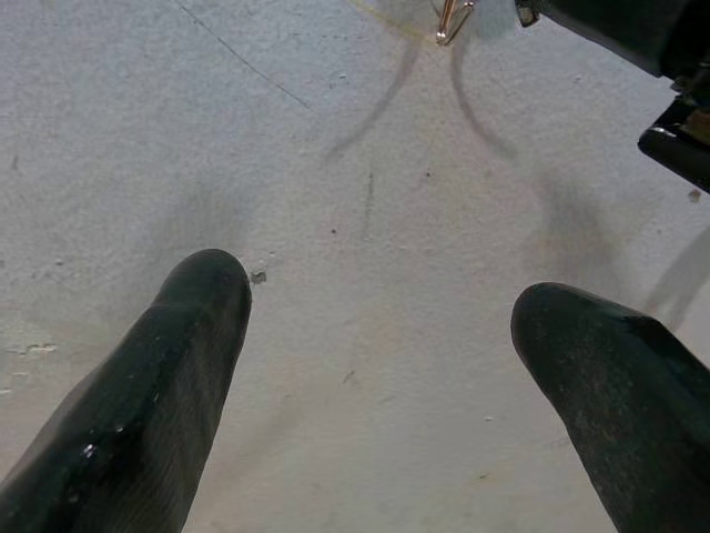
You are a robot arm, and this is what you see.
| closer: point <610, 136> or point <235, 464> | Point <610, 136> |
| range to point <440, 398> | 271 millimetres |
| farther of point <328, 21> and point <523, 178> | Point <523, 178> |
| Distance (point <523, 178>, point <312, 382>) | 152 millimetres |
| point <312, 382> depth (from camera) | 249 millimetres |
